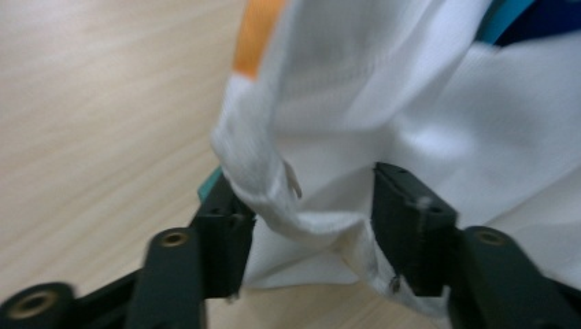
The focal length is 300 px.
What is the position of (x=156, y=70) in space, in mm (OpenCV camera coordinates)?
(-105, -74, 232)

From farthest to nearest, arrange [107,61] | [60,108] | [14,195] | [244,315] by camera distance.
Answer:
[107,61], [60,108], [14,195], [244,315]

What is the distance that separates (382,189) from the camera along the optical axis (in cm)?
9.1

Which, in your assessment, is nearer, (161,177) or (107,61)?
(161,177)

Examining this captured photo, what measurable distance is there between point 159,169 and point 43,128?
8.9cm

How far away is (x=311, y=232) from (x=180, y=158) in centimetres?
13.9

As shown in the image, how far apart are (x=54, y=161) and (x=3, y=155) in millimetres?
31

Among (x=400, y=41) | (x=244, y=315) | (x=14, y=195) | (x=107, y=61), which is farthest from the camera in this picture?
(x=107, y=61)

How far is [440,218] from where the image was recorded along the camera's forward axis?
69 millimetres

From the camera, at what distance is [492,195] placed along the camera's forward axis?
120 millimetres

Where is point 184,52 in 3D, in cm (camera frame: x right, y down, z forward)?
(-8.7, -9.2, 24.2)

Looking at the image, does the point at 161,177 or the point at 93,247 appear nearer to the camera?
the point at 93,247

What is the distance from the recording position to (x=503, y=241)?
0.06 meters

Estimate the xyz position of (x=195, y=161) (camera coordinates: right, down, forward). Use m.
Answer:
(-0.063, -0.002, 0.197)

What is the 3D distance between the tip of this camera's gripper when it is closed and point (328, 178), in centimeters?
1.3

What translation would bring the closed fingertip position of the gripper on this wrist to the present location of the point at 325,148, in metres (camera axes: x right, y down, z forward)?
(0.005, -0.014, 0.009)

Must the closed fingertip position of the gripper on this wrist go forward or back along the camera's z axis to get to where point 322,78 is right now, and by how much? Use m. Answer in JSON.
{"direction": "back", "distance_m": 0.020}

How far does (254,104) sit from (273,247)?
9.3 cm

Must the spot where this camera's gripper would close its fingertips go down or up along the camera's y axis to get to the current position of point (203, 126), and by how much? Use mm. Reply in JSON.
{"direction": "up", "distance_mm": 34}

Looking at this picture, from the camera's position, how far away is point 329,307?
16.0 cm

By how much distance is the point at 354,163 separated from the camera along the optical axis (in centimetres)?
12.1

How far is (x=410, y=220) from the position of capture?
0.245ft

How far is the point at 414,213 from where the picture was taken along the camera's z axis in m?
0.07

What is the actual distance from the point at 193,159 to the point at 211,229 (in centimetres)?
13.6

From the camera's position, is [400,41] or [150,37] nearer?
[400,41]

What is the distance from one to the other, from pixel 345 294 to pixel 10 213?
0.20 metres

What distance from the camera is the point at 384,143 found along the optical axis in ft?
0.38
